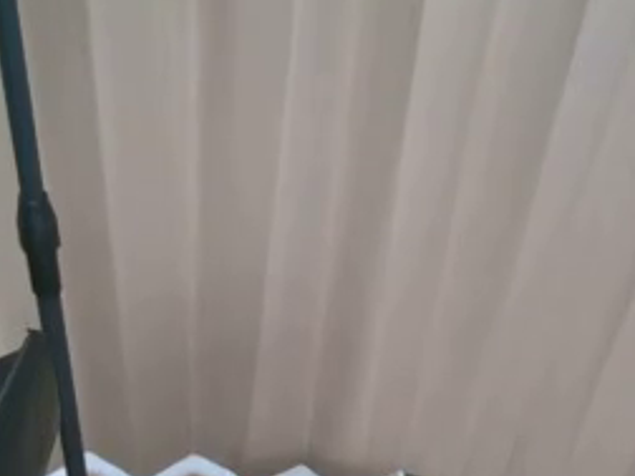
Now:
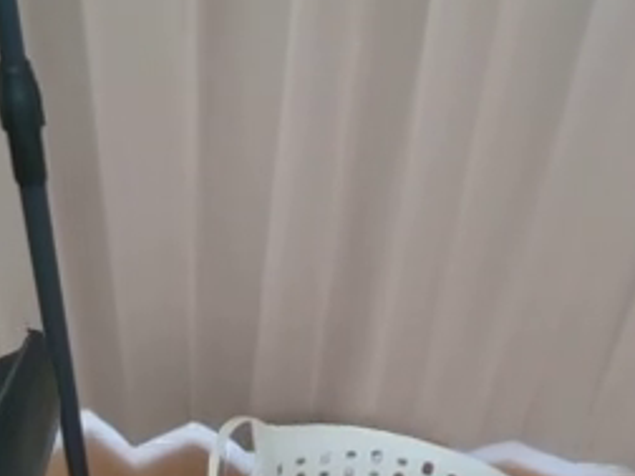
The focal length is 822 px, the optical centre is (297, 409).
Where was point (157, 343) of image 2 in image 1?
[158, 395]
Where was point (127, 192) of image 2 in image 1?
[130, 262]
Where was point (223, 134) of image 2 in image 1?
[220, 209]
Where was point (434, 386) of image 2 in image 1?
[421, 434]
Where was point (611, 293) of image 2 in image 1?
[586, 351]
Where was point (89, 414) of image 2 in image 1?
[92, 454]
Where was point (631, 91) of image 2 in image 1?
[600, 175]
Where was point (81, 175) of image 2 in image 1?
[88, 246]
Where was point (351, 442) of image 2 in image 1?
out of view
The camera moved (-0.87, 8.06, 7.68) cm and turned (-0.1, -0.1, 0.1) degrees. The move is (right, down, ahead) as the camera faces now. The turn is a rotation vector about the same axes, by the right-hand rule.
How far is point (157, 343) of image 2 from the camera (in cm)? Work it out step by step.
Match in image 1: (158, 395)
Lens distortion: small
Without the rotation = (158, 395) rotated by (0.1, 0.1, -0.1) degrees = (159, 394)
Disparity in y = 394 - 343 = 51 px
Pixels from centre = 394 - 409 = -15 px
Depth = (focal length * move down - pixels from centre * move ahead) / disparity = (822 * 8.06 - (-15) * 7.68) / 51 = (6625.32 - (-115.2)) / 51 = 6740.52 / 51 = 132.2 cm
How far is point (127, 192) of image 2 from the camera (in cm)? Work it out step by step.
Match in image 1: (130, 262)
Lens distortion: small
Without the rotation = (130, 262) rotated by (0.1, 0.1, -0.1) degrees = (131, 261)
Disparity in y = 261 - 192 = 69 px
Pixels from centre = 261 - 409 = -148 px
Depth = (focal length * move down - pixels from centre * move ahead) / disparity = (822 * 8.06 - (-148) * 7.68) / 69 = (6625.32 - (-1136.64)) / 69 = 7761.96 / 69 = 112.5 cm
